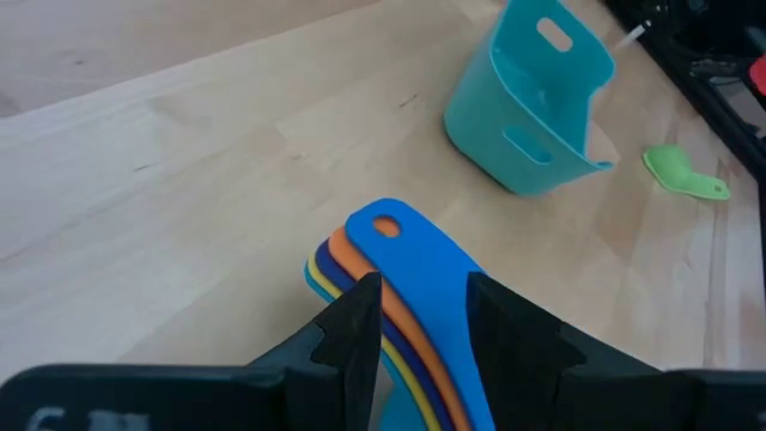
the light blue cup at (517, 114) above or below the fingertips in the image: above
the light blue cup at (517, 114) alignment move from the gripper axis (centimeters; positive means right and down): (6.1, -3.7)
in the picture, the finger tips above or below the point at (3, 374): above
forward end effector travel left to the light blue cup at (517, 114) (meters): 0.121
